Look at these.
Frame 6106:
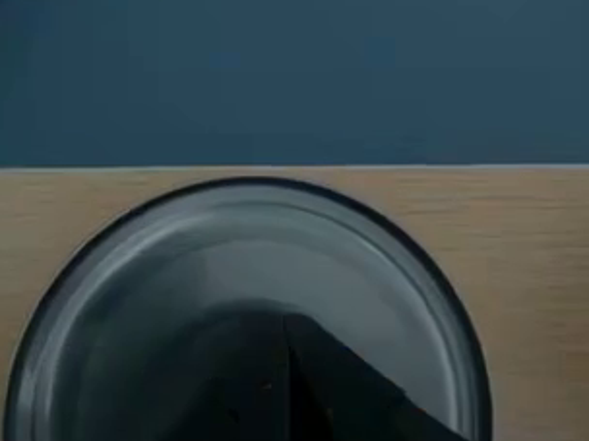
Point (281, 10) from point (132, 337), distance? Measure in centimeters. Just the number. 23.4
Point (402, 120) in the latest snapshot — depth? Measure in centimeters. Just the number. 32.2
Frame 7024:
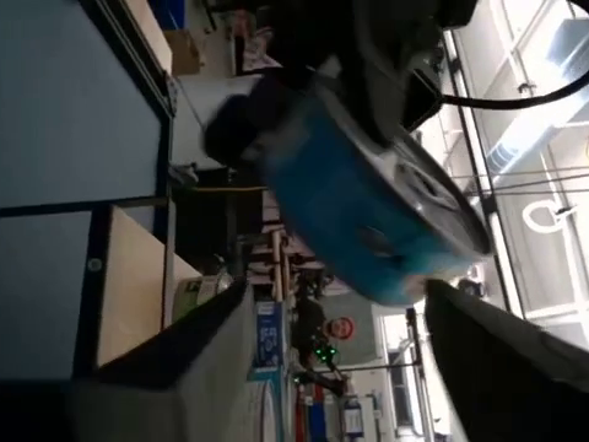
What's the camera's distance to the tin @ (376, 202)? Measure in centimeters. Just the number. 12.5
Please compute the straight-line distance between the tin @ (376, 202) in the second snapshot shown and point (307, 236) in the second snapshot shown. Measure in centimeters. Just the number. 2.6
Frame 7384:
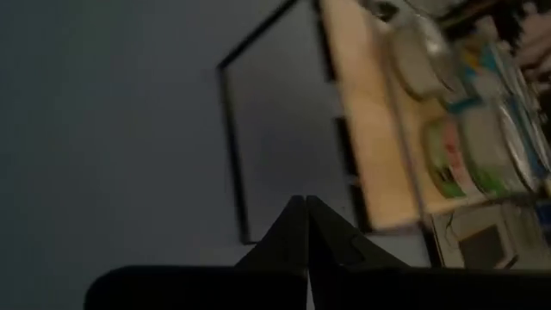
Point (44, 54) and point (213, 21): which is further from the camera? point (213, 21)
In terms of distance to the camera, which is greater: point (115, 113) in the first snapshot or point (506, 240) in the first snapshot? point (115, 113) in the first snapshot
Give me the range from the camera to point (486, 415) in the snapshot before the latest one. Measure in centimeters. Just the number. 7.4
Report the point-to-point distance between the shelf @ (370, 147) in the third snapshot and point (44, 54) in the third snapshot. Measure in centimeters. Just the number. 25.4
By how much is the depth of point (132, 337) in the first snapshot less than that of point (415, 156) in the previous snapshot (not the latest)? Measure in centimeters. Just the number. 7.5
